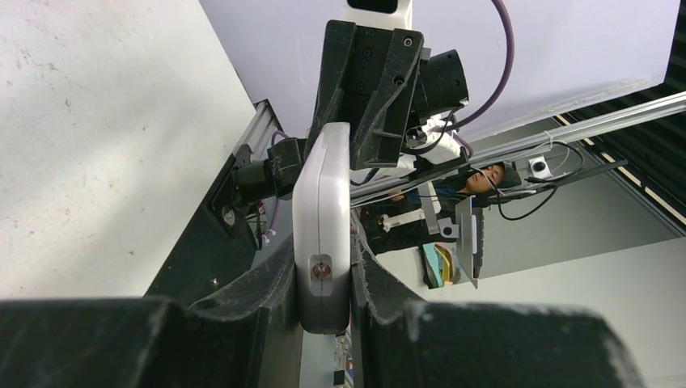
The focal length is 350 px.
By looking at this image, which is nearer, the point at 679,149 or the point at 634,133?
the point at 679,149

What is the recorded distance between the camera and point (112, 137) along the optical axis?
14.18 inches

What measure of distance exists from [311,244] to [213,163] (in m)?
0.474

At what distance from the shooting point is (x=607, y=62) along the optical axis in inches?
32.67

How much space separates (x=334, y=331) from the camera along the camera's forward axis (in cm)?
11.2

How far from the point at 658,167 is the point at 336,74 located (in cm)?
369.7

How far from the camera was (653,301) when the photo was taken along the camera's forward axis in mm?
2505

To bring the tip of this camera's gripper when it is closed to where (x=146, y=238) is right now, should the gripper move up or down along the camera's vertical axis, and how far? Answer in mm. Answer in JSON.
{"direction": "down", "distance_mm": 26}

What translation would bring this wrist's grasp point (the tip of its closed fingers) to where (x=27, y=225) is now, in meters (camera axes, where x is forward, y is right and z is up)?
(0.112, -0.232, -0.003)

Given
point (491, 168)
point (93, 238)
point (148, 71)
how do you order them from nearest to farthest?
point (93, 238)
point (148, 71)
point (491, 168)

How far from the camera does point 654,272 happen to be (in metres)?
2.623

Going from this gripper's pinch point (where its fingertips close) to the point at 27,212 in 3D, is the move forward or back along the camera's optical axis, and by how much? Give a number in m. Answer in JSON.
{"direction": "forward", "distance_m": 0.115}

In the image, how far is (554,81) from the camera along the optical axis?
0.852 m

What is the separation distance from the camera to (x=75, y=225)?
0.976 ft

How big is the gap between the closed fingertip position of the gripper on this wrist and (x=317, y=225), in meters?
0.050

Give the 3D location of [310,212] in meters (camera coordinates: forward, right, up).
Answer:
(0.099, -0.009, -0.004)

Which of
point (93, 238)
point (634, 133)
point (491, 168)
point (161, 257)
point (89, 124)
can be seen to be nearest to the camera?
point (93, 238)

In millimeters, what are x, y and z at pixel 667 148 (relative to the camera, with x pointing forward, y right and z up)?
(2736, 2583, 395)

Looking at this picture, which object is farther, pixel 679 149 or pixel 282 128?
pixel 679 149

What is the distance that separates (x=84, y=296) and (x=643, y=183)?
3962 mm

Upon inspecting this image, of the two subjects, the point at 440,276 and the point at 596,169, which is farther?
the point at 440,276

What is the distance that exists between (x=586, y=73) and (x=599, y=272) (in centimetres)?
254.2

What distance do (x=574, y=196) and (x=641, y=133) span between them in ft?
2.355

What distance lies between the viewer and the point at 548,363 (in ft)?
0.098

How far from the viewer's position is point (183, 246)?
1.374ft

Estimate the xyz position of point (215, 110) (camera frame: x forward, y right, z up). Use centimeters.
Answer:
(58.0, -20.8, 14.6)

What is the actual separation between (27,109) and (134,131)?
11.0 centimetres
